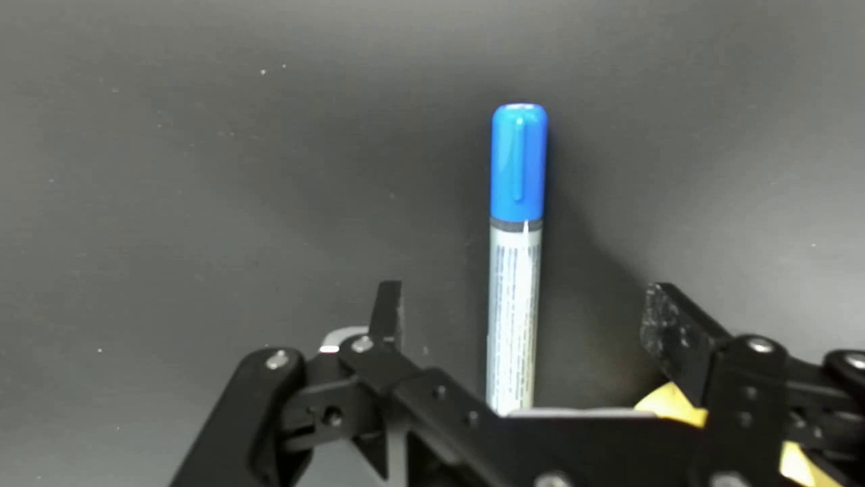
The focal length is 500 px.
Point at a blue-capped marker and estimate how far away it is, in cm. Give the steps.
Location: (517, 271)
Edges: (489, 258), (540, 259)
Span in the image = sqrt((540 - 489)^2 + (259 - 258)^2) = 51 px
Actual span: about 1.8 cm
Depth = focal length * actual span / span in the image = 500 * 1.8 / 51 = 17.6 cm
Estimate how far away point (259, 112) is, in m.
0.17
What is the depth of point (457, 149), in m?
0.17
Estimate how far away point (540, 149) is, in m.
0.16
